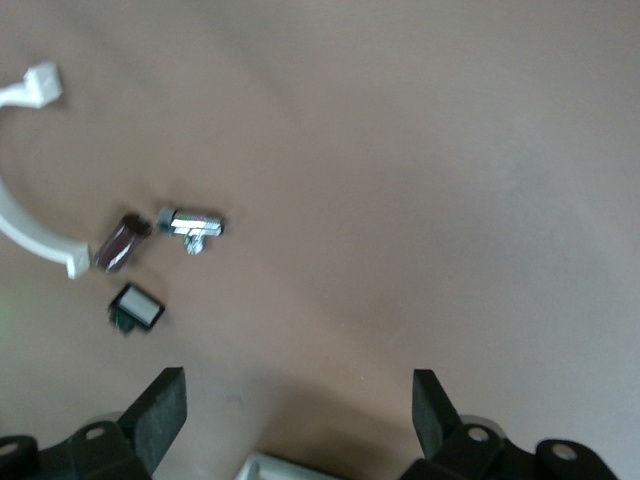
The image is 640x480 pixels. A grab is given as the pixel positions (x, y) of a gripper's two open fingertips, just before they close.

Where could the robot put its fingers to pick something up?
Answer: [[109, 280], [169, 325]]

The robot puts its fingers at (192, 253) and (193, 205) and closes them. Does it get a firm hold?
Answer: Yes

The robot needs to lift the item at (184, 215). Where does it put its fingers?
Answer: [[193, 255], [194, 203]]

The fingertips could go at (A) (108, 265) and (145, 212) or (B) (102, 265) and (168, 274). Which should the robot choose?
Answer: A

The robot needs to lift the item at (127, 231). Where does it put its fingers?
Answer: [[105, 224], [147, 254]]

